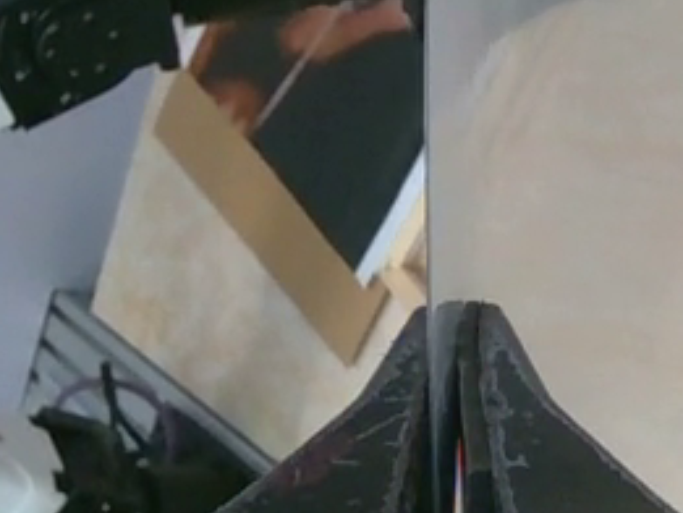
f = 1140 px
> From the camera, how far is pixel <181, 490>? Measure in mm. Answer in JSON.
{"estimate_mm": 717}
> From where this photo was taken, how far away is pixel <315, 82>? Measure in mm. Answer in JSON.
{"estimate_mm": 736}
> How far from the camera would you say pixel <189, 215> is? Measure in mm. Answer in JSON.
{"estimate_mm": 840}
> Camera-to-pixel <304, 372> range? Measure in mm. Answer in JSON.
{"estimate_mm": 717}
